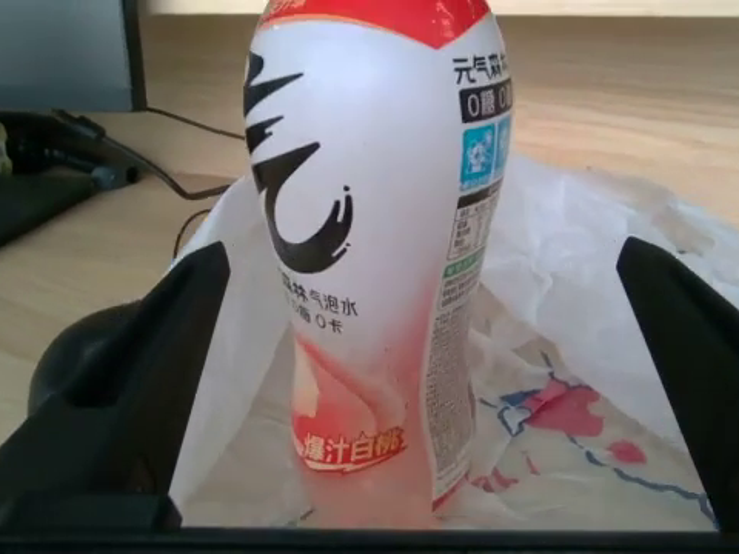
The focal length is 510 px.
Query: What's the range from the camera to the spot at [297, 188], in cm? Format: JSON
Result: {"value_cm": 11.3}
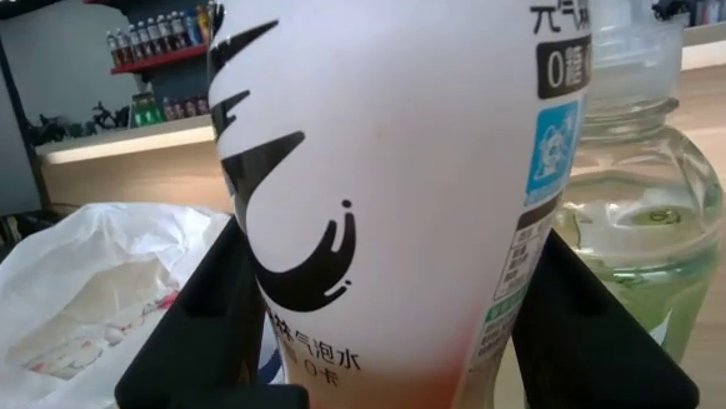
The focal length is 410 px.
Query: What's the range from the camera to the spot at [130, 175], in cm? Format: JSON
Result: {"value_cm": 72.9}
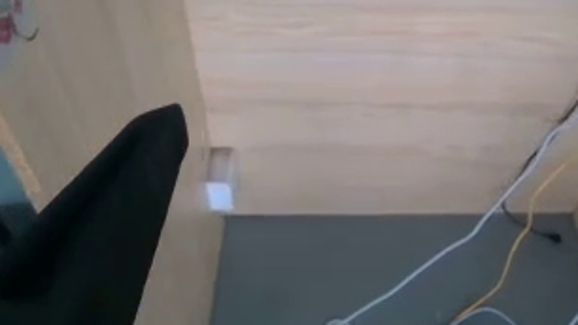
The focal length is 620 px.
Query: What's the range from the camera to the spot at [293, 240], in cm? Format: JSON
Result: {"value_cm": 125.4}
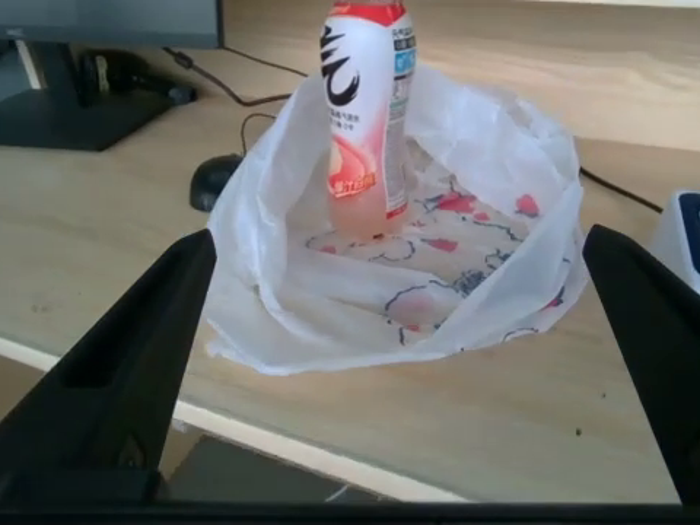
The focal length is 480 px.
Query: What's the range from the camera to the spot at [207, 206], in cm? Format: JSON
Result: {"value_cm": 44.7}
